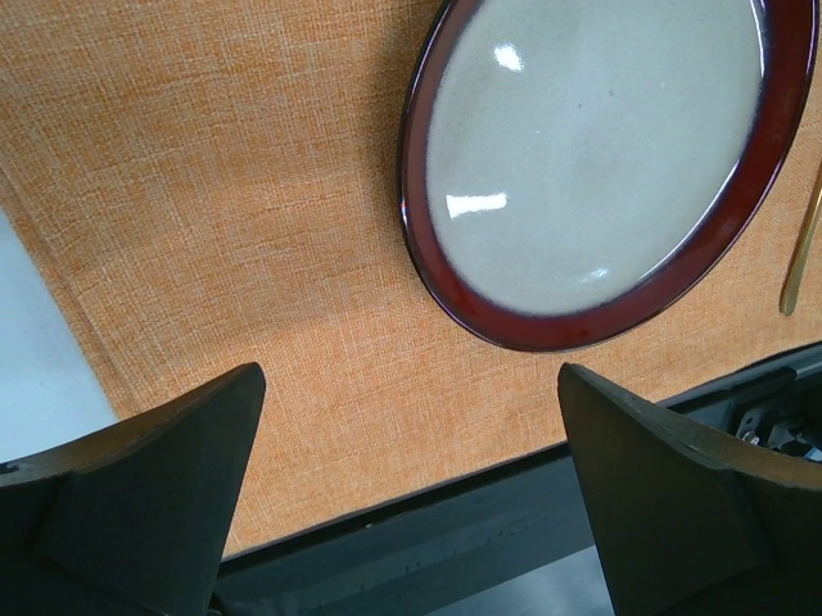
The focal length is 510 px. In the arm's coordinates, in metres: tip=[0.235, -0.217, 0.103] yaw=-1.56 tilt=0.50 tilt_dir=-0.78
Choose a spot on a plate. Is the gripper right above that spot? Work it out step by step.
Plate: at (595, 144)
Where the gripper would land: (341, 263)
Offset right in the image ≈ 0.114 m
Offset up in the image ≈ 0.043 m
Image right, in the arm's axes = (cos(yaw), sin(yaw)) = (cos(-1.56), sin(-1.56)) = (0.011, -1.000)
Image up, in the arm's axes = (-sin(yaw), cos(yaw)) = (1.000, 0.011)
Move = offset right · image right + offset up · image up = 0.114 · (0.011, -1.000) + 0.043 · (1.000, 0.011) = (0.044, -0.114) m
Goal = tip + move = (0.235, -0.217) + (0.044, -0.114) = (0.279, -0.331) m
Length of the move = √(0.044² + (-0.114)²) = 0.122 m
Lined up (within 0.02 m)? 0.122 ≥ 0.02, so no
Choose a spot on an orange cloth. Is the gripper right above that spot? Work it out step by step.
Orange cloth: at (198, 150)
Where the gripper would land: (341, 263)
Offset right in the image ≈ -0.047 m
Offset up in the image ≈ 0.052 m
Image right, in the arm's axes = (cos(yaw), sin(yaw)) = (cos(-1.56), sin(-1.56)) = (0.011, -1.000)
Image up, in the arm's axes = (-sin(yaw), cos(yaw)) = (1.000, 0.011)
Move = offset right · image right + offset up · image up = -0.047 · (0.011, -1.000) + 0.052 · (1.000, 0.011) = (0.051, 0.048) m
Goal = tip + move = (0.235, -0.217) + (0.051, 0.048) = (0.286, -0.169) m
Length of the move = √(0.051² + 0.048²) = 0.070 m
Lined up (within 0.02 m)? 0.070 ≥ 0.02, so no
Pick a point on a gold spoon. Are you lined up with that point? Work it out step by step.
Gold spoon: at (800, 257)
Where the gripper would land: (341, 263)
Offset right in the image ≈ 0.295 m
Offset up in the image ≈ -0.042 m
Image right, in the arm's axes = (cos(yaw), sin(yaw)) = (cos(-1.56), sin(-1.56)) = (0.011, -1.000)
Image up, in the arm's axes = (-sin(yaw), cos(yaw)) = (1.000, 0.011)
Move = offset right · image right + offset up · image up = 0.295 · (0.011, -1.000) + (-0.042) · (1.000, 0.011) = (-0.039, -0.295) m
Goal = tip + move = (0.235, -0.217) + (-0.039, -0.295) = (0.196, -0.512) m
Length of the move = √((-0.039)² + (-0.295)²) = 0.298 m
Lined up (within 0.02 m)? 0.298 ≥ 0.02, so no
